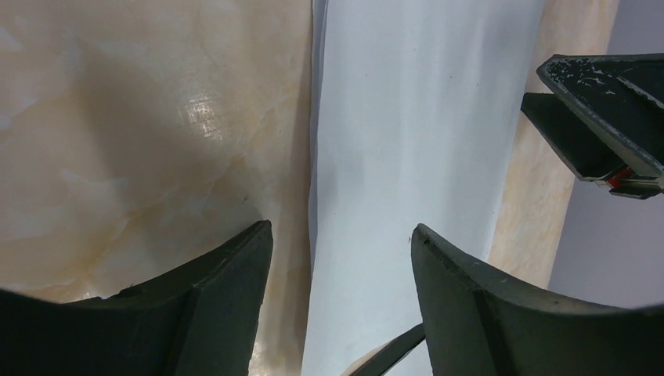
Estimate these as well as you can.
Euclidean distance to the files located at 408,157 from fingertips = 0.077 m
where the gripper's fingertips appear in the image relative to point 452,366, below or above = above
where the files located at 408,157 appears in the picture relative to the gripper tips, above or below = above
